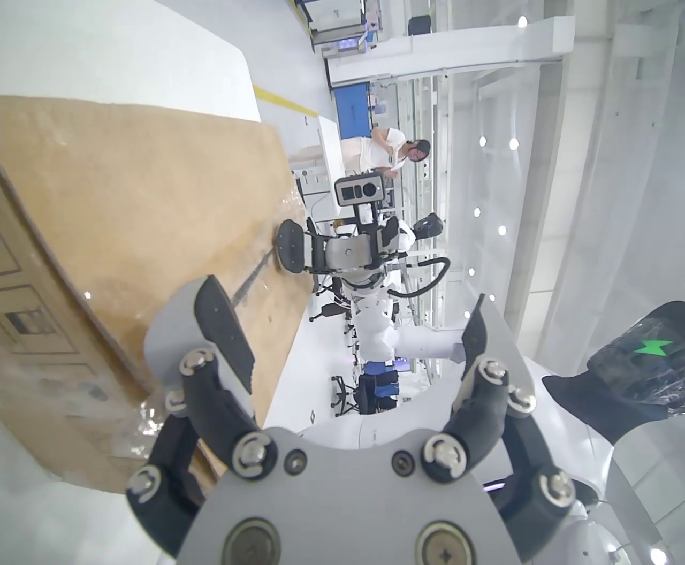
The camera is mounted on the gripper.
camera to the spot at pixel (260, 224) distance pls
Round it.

About 24 centimetres

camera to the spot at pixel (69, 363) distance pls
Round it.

About 10 centimetres

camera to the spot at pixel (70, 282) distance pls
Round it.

About 9 centimetres

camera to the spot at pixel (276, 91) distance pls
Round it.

About 266 centimetres

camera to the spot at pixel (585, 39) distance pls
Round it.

About 311 centimetres

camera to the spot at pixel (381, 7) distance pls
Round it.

About 448 centimetres

